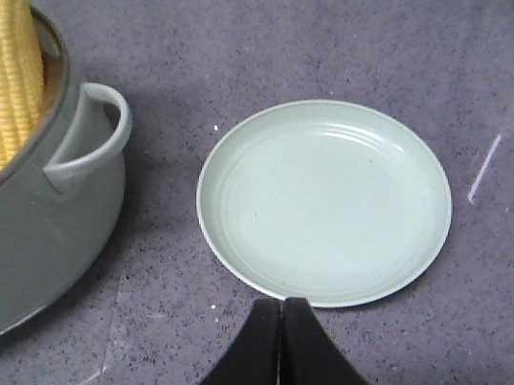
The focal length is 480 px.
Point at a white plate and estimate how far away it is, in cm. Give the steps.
Position in the image: (325, 205)
Opposite edges: (200, 176), (447, 229)
Apparent size = sqrt((447 - 200)^2 + (229 - 176)^2) = 253 px
Actual size ≈ 19.2 cm
Depth = focal length * actual size / apparent size = 480 * 19.2 / 253 = 36.4 cm
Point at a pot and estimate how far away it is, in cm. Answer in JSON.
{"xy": [47, 213], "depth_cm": 28.3}
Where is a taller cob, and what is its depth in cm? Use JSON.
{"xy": [9, 57], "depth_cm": 28.6}
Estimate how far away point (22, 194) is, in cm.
26.3
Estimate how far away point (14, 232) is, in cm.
27.0
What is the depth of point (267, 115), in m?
0.417
